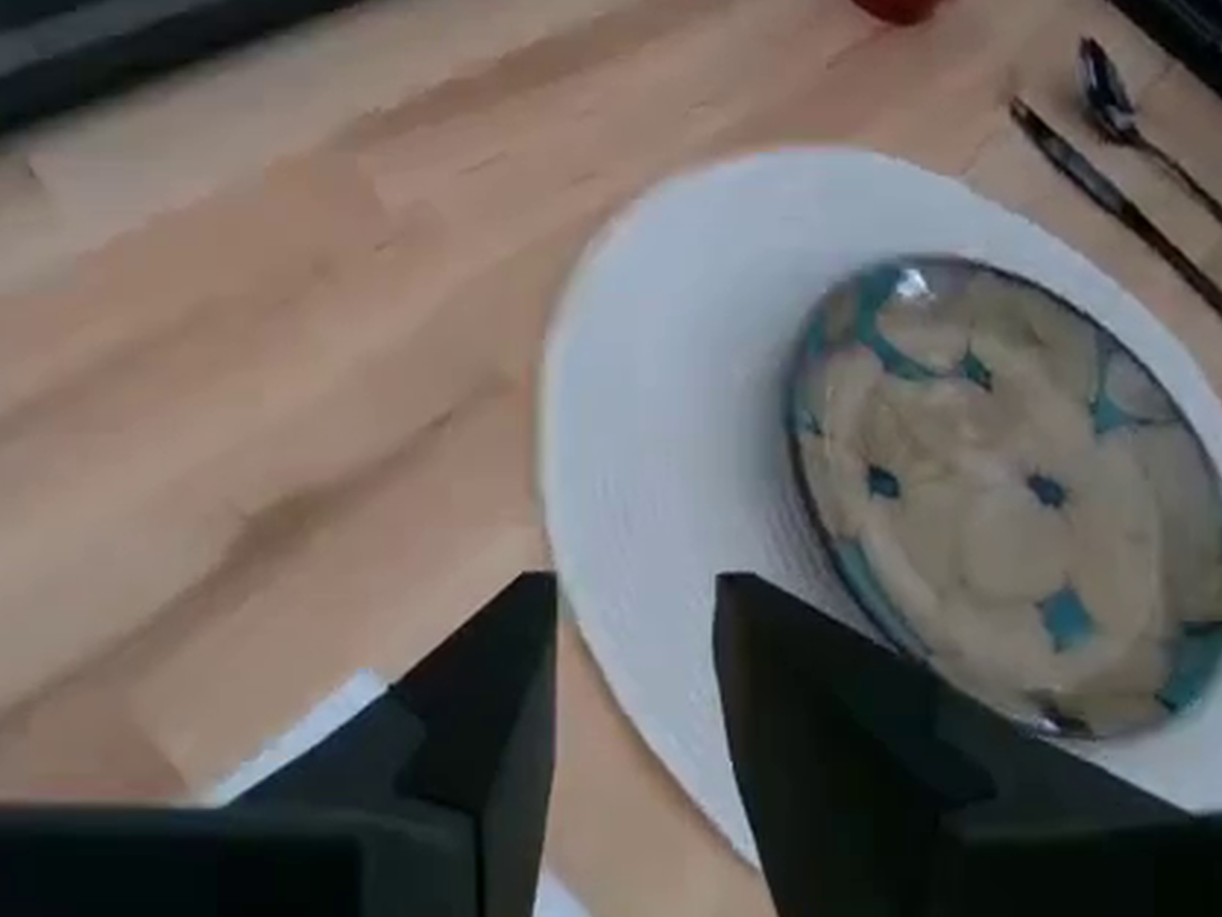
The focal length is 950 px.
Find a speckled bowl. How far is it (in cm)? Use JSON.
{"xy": [1009, 487], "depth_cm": 40.9}
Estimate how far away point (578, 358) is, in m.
0.380
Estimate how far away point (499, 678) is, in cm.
7.7
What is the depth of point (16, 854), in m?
0.034
